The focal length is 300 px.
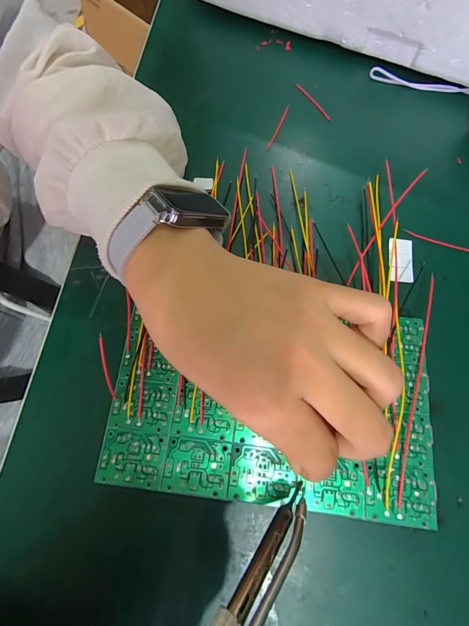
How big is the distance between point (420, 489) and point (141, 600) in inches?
6.00

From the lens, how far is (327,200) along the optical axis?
0.678 ft

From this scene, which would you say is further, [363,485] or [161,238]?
[363,485]

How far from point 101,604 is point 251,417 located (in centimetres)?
14.9

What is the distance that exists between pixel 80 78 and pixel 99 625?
0.956 ft

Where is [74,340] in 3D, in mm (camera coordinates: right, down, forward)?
(-102, 12, 214)

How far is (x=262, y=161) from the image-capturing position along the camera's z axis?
0.701 feet

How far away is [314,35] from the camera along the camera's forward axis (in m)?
0.208

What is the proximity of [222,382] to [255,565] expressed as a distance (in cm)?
8.1

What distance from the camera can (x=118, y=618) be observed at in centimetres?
18.9

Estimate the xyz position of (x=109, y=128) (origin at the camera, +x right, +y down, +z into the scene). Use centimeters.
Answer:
(-6.9, -10.6, 15.6)

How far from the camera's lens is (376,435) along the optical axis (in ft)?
0.397

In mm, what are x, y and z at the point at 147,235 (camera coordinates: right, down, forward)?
(-41, -40, 144)

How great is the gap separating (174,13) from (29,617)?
427 millimetres

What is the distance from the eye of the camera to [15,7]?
163 millimetres

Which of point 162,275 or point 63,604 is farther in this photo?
point 63,604

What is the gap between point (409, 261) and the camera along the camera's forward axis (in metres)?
0.192

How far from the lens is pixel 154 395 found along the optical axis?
7.46 inches

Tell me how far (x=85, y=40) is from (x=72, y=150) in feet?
0.321

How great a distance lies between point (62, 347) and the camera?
8.48 inches
